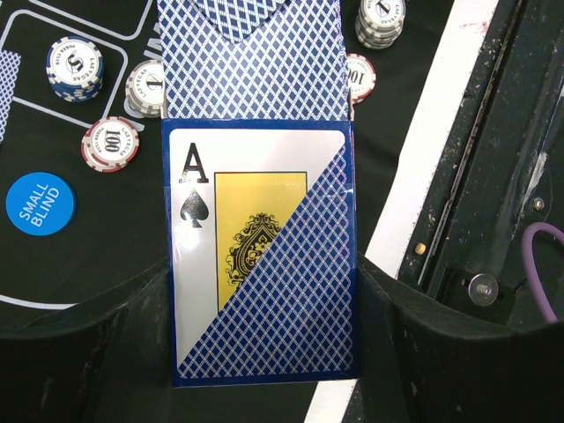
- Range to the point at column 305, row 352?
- The point at column 305, row 352 sits about 0.107 m away.
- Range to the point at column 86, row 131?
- The point at column 86, row 131 sits about 0.278 m away.
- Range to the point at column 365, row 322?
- The point at column 365, row 322 sits about 0.100 m away.
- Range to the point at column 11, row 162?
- The point at column 11, row 162 sits about 0.271 m away.
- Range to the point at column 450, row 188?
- The point at column 450, row 188 sits about 0.321 m away.
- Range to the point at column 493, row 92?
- The point at column 493, row 92 sits about 0.327 m away.
